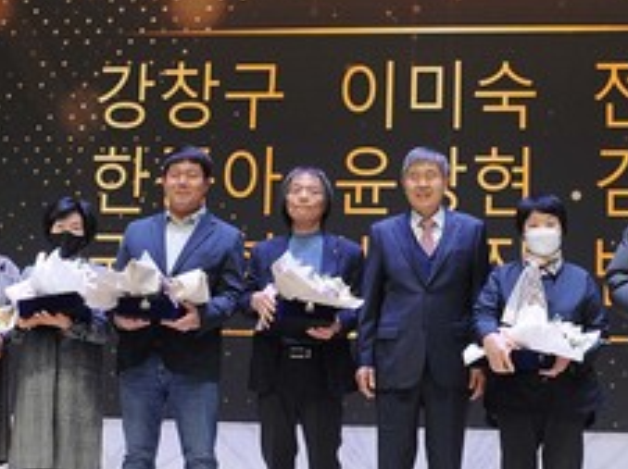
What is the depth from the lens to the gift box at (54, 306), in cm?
512.1
